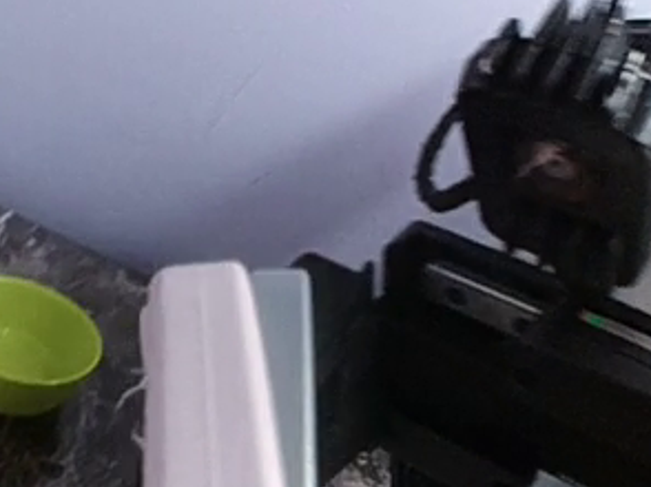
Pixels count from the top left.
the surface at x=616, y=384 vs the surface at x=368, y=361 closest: the surface at x=616, y=384
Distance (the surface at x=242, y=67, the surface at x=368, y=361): 55 cm
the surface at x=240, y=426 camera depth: 8 cm
